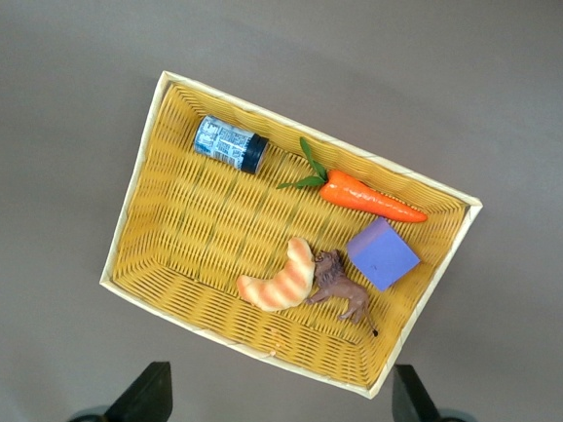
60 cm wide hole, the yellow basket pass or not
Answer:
yes
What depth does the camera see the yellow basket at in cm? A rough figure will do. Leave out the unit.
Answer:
52
